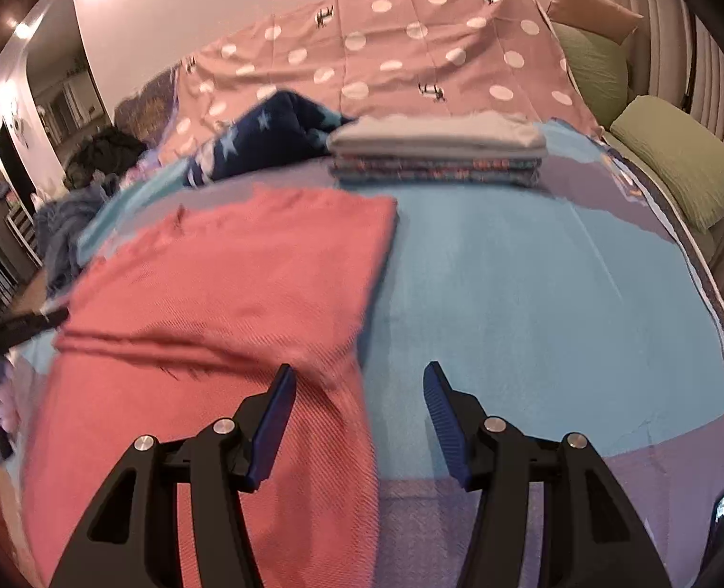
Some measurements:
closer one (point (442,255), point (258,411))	Point (258,411)
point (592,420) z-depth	4 in
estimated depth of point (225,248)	9 in
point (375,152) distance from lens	10 in
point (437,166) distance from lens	10 in
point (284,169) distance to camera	14 in
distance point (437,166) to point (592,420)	10 in
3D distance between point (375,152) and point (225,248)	6 in
